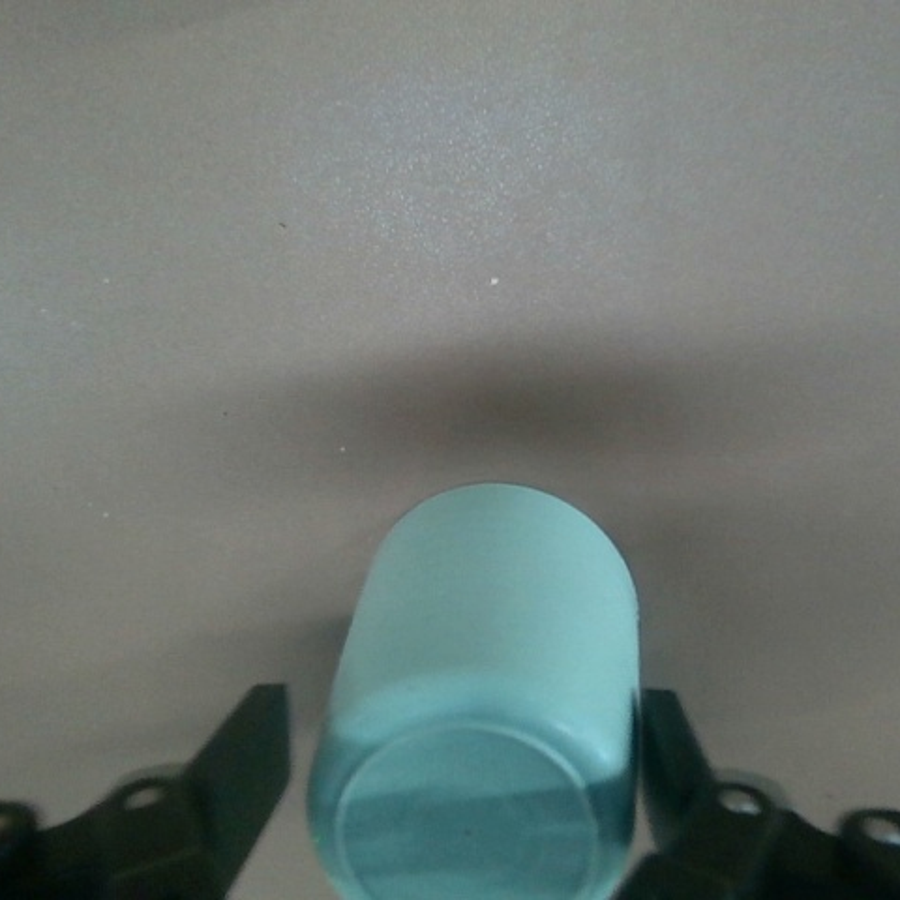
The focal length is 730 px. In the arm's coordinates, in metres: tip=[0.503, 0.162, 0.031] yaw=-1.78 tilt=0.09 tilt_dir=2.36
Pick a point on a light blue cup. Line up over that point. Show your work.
Light blue cup: at (473, 773)
Where the gripper would land: (470, 717)
Gap right in the image ~ 0.005 m
Gap up in the image ~ 0.018 m (measured parallel to the ground, though from here the point appears below the landing spot)
Image right, in the arm's axes = (cos(yaw), sin(yaw)) = (cos(-1.78), sin(-1.78)) = (-0.208, -0.978)
Image up, in the arm's axes = (-sin(yaw), cos(yaw)) = (0.978, -0.208)
Move = gap right * image right + gap up * image up = 0.005 * (-0.208, -0.978) + 0.018 * (0.978, -0.208) = (0.017, -0.009) m
New position = tip + move = (0.503, 0.162) + (0.017, -0.009) = (0.520, 0.153) m
Length of the move = sqrt(0.017**2 + (-0.009)**2) = 0.019 m
Lined up before the move (within 0.02 m)? 0.019 < 0.02, so yes
